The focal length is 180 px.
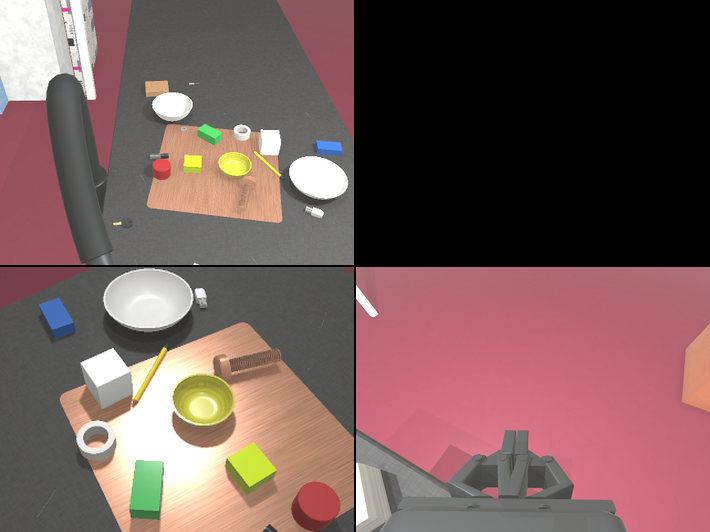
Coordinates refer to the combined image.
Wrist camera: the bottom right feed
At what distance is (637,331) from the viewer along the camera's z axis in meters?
1.504

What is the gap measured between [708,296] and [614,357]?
1.363 m

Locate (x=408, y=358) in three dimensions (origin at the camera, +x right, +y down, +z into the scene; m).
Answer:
(-0.911, -0.303, 1.345)

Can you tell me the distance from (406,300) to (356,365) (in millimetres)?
830

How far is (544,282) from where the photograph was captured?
1923 mm

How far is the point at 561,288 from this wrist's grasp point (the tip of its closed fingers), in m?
2.085

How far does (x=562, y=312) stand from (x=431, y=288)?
4.417ft

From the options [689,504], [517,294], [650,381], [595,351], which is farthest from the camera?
[517,294]

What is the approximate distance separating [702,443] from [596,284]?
5.611ft

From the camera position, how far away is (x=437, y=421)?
107.7 cm

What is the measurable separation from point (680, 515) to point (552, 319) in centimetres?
151.8

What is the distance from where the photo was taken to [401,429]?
104.7 centimetres

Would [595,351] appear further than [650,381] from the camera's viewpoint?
Yes

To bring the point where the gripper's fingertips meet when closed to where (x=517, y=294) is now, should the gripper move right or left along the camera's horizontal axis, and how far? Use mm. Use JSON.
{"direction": "left", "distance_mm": 138}

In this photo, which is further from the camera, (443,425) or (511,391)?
(511,391)

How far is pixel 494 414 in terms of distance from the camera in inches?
43.27

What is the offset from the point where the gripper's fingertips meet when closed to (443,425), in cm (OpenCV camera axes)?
(-50.2, 11.5, 91.8)

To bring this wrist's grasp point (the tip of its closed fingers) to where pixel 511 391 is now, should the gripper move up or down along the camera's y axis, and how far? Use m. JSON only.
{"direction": "up", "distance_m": 0.086}

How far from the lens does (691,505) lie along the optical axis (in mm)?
848

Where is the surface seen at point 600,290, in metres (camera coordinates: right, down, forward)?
(0.674, -1.086, 1.836)

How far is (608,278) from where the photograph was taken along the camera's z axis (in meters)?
1.967

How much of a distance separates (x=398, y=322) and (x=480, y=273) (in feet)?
3.397

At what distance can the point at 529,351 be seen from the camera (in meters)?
1.383

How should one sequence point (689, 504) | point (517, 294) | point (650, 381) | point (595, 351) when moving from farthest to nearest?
point (517, 294), point (595, 351), point (650, 381), point (689, 504)

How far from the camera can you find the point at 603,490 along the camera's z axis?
88.0cm

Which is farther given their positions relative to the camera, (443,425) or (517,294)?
(517,294)

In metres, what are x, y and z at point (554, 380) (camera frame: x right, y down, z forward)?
(0.147, -0.130, 1.237)
